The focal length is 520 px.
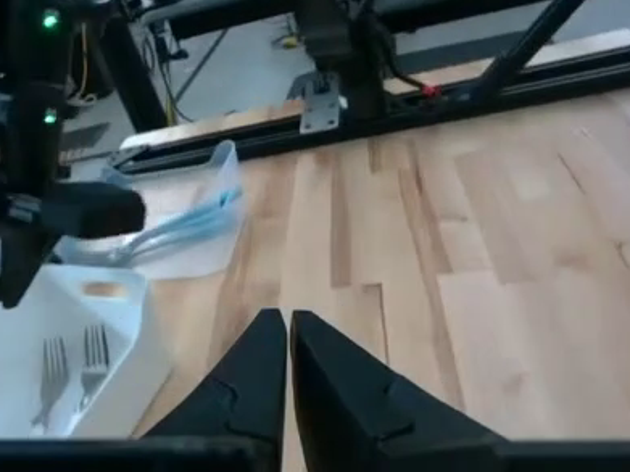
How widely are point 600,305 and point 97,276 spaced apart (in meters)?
0.371

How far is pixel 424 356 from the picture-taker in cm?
37.6

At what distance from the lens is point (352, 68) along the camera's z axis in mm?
641

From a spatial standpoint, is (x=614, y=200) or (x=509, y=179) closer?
(x=614, y=200)

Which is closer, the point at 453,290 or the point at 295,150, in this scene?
the point at 453,290

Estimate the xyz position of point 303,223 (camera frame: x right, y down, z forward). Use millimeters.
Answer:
(-14, -13, 545)

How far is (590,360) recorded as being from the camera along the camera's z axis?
351mm

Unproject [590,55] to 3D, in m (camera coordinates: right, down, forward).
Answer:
(0.325, -0.216, 0.675)

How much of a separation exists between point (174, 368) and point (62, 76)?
0.235 m

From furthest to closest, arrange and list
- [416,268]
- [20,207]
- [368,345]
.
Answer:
[416,268], [368,345], [20,207]

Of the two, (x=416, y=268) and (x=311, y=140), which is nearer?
(x=416, y=268)

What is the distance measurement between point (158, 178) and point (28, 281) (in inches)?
15.23

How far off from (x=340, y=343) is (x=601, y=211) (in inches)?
17.51

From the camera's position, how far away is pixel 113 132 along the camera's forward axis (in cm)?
338.7

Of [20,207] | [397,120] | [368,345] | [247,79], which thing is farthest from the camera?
[247,79]

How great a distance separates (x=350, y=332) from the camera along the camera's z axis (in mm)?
407

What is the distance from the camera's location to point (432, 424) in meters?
0.063

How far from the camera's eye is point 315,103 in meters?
0.732

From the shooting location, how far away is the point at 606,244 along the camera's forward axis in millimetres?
434

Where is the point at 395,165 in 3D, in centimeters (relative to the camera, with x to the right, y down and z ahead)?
(8.7, -7.9, 60.0)

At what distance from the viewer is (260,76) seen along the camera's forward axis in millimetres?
3670

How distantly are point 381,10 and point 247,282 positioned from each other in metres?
0.647

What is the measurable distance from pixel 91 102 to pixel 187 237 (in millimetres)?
3949
